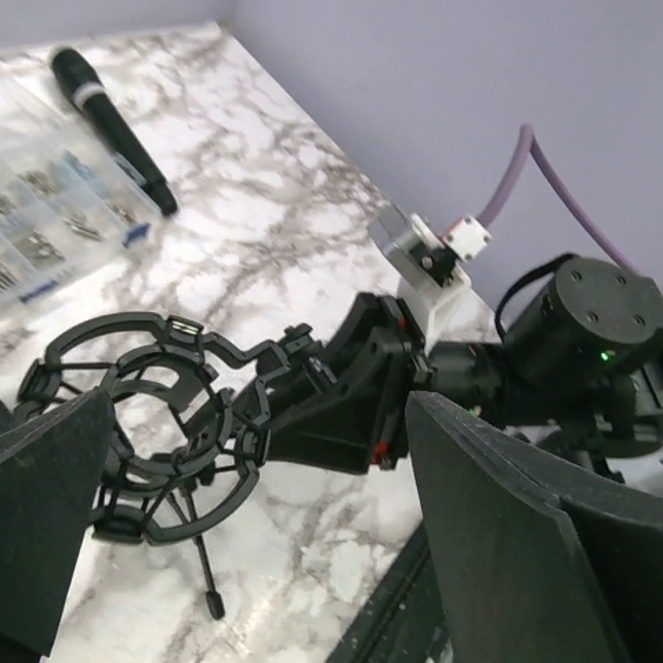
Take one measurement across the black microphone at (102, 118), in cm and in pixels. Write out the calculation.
Actual size ≈ 23.2 cm
Endpoints: (58, 50), (166, 215)
Size in pixels = √((166 − 58)² + (215 − 50)²) = 197 px
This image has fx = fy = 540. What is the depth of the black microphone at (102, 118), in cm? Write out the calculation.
Depth = focal length × actual size ÷ size in pixels = 540 × 23.2 ÷ 197 = 63.6 cm
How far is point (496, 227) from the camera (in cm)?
78.9
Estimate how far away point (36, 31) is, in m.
0.645
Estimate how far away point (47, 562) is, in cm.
10.8
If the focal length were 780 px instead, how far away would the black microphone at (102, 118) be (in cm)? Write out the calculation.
Depth = focal length × actual size ÷ size in pixels = 780 × 23.2 ÷ 197 = 91.9 cm
